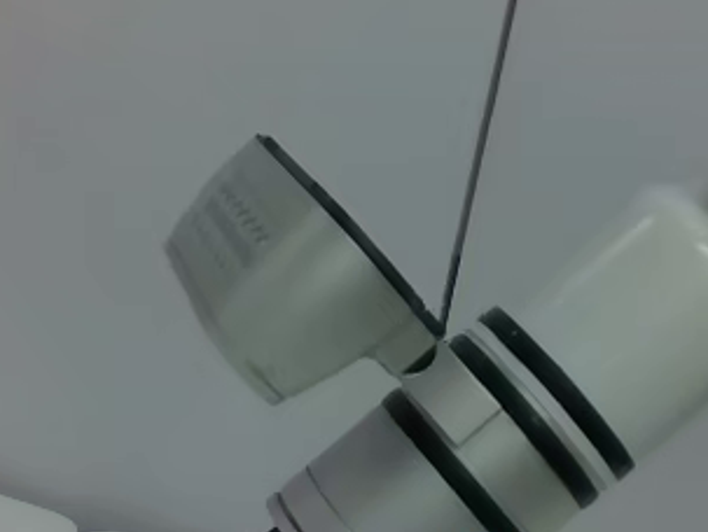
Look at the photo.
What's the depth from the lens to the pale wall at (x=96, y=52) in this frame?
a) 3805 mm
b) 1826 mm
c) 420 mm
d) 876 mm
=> d
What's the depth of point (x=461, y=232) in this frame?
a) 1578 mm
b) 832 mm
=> b
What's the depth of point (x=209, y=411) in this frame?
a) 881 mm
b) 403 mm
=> a
